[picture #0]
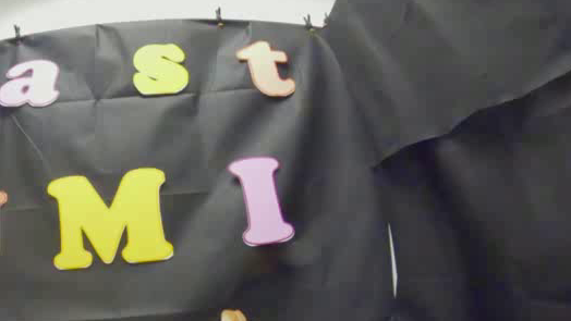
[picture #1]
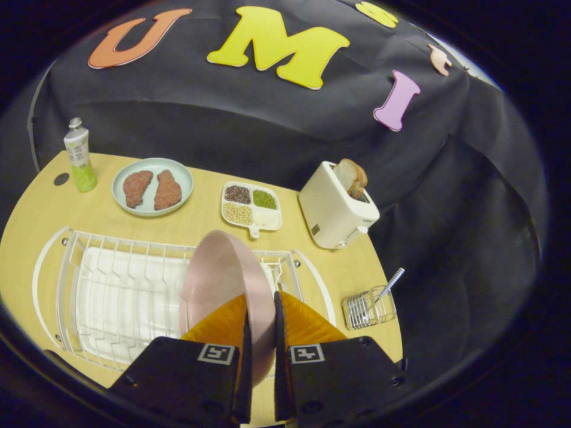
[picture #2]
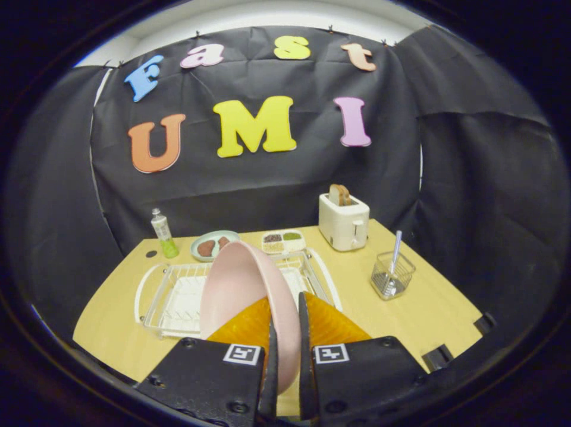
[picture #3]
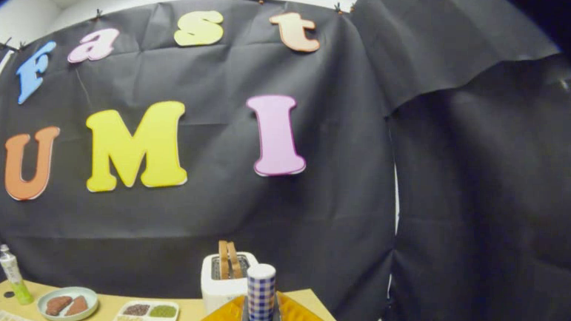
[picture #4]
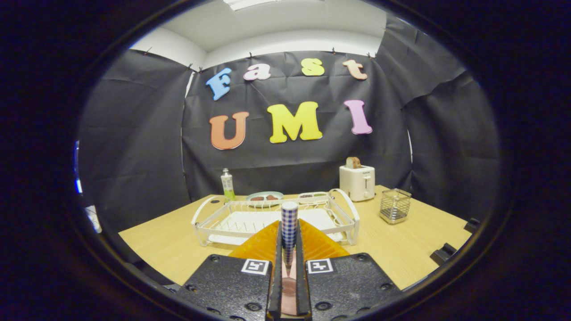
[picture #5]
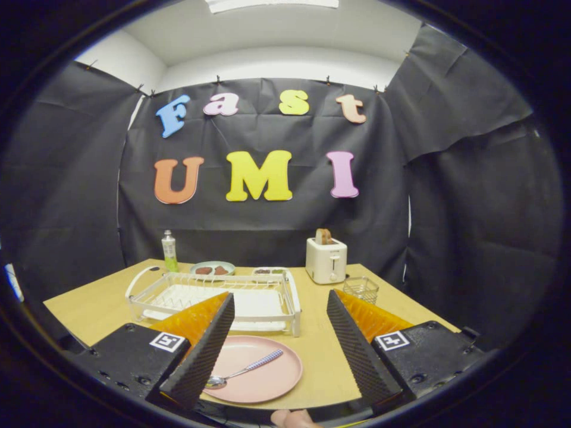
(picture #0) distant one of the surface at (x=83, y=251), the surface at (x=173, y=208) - the surface at (x=173, y=208)
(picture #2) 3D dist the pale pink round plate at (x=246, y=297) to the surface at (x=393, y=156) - 100.5 cm
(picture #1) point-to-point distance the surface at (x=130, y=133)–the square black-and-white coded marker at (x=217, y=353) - 66.5 cm
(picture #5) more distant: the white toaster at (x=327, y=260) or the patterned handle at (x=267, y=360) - the white toaster
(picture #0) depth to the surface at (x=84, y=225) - 84.9 cm
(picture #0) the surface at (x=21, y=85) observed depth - 93.5 cm
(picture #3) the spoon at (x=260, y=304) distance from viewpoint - 9.1 cm
